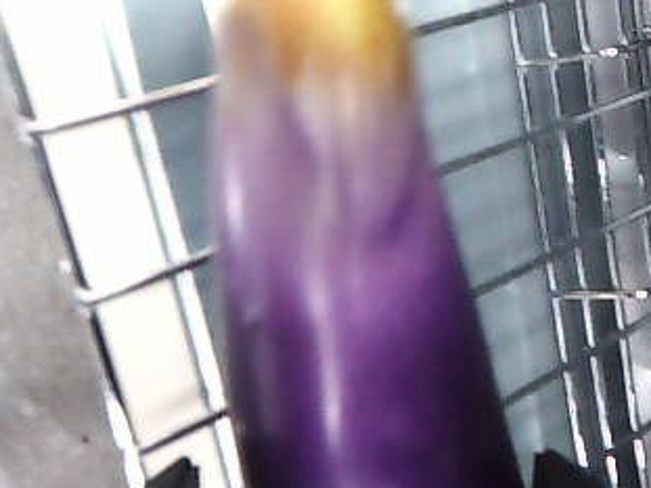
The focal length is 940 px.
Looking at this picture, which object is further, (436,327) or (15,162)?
(15,162)

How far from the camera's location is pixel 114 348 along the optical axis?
21.0 centimetres

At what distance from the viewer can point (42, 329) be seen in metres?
0.200

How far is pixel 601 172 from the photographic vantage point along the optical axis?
0.942ft

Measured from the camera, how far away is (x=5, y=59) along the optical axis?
0.191 meters

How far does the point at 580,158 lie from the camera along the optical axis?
0.932 feet

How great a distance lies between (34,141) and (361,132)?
0.103 metres

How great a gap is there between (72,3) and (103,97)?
20 mm

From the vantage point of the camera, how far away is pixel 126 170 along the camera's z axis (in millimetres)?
208

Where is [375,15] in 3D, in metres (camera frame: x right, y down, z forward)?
(0.006, -0.029, 0.118)

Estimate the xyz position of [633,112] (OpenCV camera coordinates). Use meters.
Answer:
(0.094, -0.041, 0.287)

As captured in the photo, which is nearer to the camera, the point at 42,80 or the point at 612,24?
the point at 42,80

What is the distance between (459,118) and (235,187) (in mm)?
153

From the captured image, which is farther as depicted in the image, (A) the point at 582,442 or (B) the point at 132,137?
(A) the point at 582,442

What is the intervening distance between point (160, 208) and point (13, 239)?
0.108ft

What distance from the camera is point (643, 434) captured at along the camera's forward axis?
29.8 cm

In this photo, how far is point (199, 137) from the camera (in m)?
0.218
